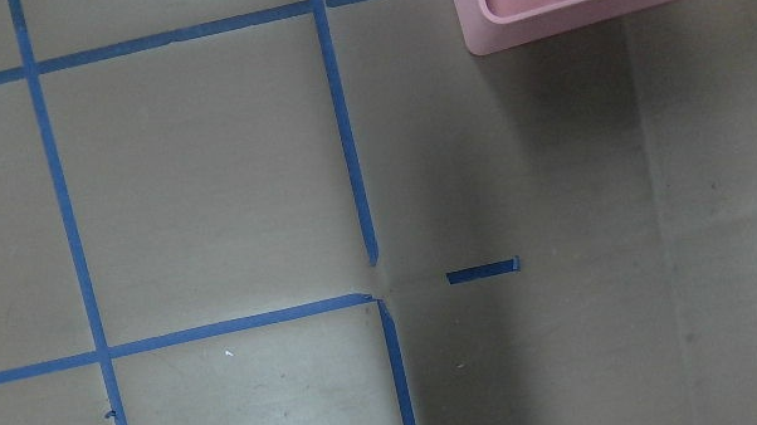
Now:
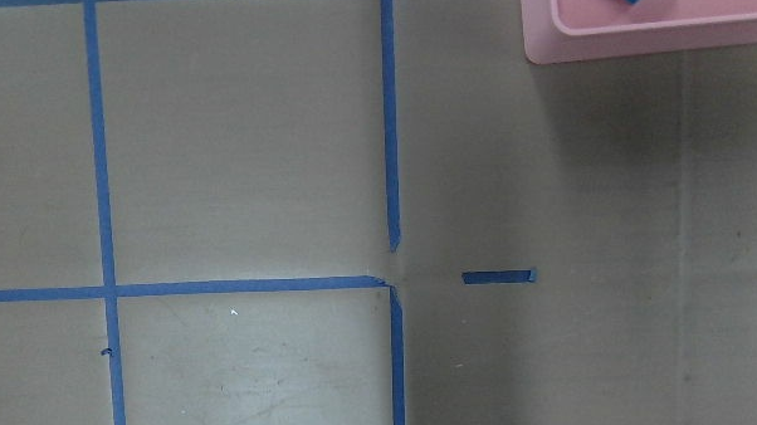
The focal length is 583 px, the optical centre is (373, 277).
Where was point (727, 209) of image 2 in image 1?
[697, 163]
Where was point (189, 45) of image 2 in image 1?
[137, 100]
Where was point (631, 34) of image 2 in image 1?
[564, 11]
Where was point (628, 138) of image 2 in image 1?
[585, 112]
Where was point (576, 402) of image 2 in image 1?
[583, 382]
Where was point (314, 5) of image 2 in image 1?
[252, 39]
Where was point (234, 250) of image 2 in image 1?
[217, 292]
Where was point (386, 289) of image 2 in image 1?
[374, 304]
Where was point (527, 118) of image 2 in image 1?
[481, 110]
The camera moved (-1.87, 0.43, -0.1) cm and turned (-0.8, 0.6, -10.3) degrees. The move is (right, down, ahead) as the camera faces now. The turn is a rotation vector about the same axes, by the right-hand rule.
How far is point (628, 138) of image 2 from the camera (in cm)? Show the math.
Match in image 1: (585, 112)
Lens distortion: small
Without the rotation = (585, 112) rotated by (0.8, -0.6, 10.3) degrees = (606, 144)
Parallax in x = 606 - 628 = -22 px
Pixels from centre = 606 - 373 = 233 px
Depth = (focal length * move right - pixels from centre * move ahead) / parallax = (583 * (-1.87) - 233 * (-0.1)) / (-22) = (-1090.21 - (-23.3)) / (-22) = -1066.91 / (-22) = 48.5 cm
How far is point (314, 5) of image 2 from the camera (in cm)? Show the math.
Match in image 1: (252, 39)
Lens distortion: small
Without the rotation = (252, 39) rotated by (0.8, -0.6, 10.3) degrees = (291, 10)
Parallax in x = 291 - 314 = -23 px
Pixels from centre = 291 - 373 = -82 px
Depth = (focal length * move right - pixels from centre * move ahead) / parallax = (583 * (-1.87) - (-82) * (-0.1)) / (-23) = (-1090.21 - 8.2) / (-23) = -1098.41 / (-23) = 47.8 cm
